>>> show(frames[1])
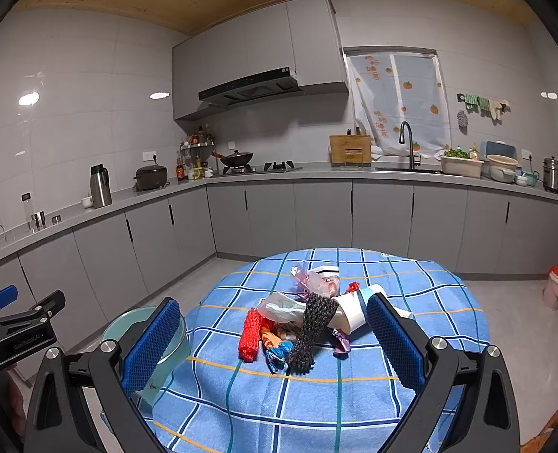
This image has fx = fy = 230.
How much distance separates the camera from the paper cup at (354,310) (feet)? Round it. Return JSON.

{"result_ft": 1}

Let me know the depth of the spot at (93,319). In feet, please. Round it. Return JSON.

{"result_ft": 3}

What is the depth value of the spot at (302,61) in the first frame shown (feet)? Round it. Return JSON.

{"result_ft": 5}

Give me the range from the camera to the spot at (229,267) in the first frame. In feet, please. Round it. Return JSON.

{"result_ft": 7}

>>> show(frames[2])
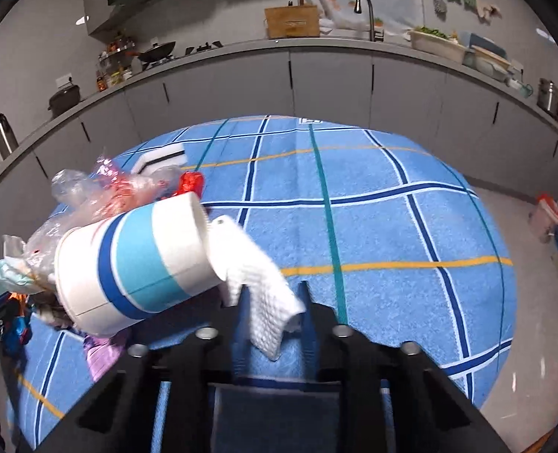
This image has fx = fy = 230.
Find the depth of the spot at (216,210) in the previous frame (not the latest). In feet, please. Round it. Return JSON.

{"result_ft": 7}

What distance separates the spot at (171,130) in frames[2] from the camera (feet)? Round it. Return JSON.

{"result_ft": 5}

